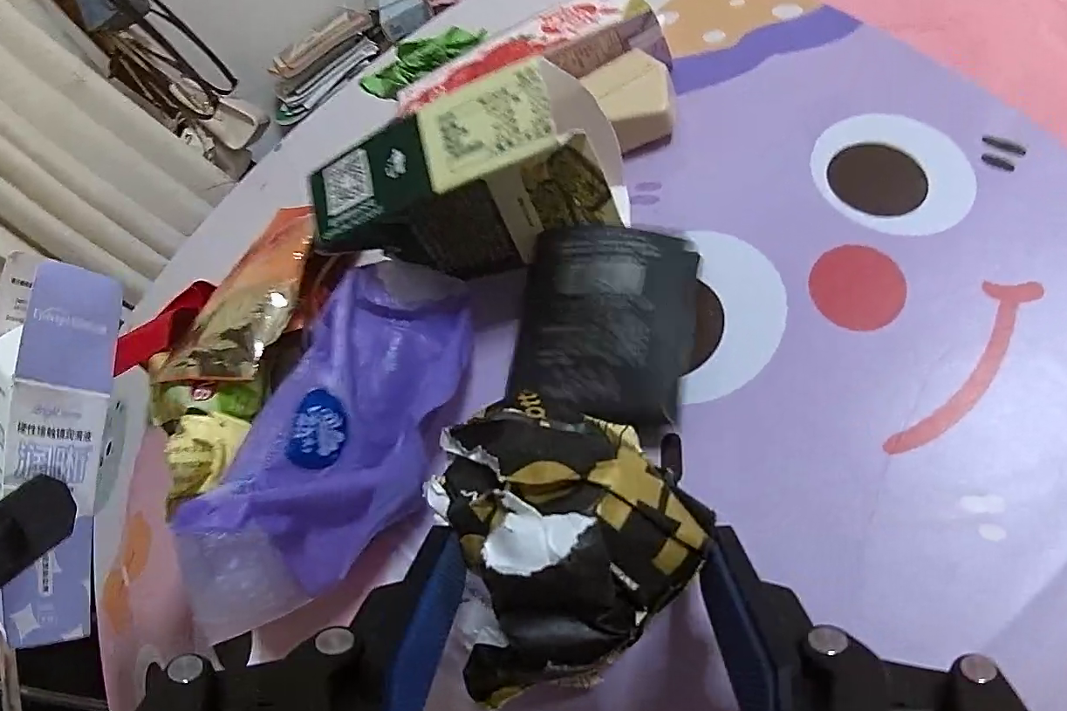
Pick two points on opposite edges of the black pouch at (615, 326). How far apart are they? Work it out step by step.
True span ≈ 6.1 cm
Opposite edges: (522, 310), (697, 341)
Apparent span = √((697 - 522)² + (341 - 310)²) = 178 px
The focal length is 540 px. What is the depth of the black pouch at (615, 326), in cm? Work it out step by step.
Depth = focal length × true span / apparent span = 540 × 6.1 / 178 = 18.5 cm
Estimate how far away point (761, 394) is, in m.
0.161
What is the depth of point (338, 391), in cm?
15.9
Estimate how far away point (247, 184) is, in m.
0.419
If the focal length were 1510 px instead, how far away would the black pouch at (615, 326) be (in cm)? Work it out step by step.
Depth = focal length × true span / apparent span = 1510 × 6.1 / 178 = 51.7 cm
